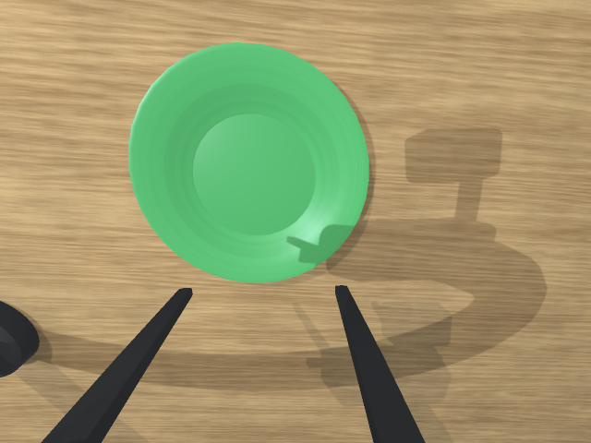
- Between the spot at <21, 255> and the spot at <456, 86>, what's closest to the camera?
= spot at <456, 86>
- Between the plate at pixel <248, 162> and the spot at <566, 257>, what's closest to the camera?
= plate at pixel <248, 162>
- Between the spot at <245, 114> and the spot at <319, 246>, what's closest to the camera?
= spot at <245, 114>
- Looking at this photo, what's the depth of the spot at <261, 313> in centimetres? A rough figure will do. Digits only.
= 23
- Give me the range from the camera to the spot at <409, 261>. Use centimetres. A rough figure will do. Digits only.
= 21
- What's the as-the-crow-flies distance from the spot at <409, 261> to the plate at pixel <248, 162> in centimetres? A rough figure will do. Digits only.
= 17
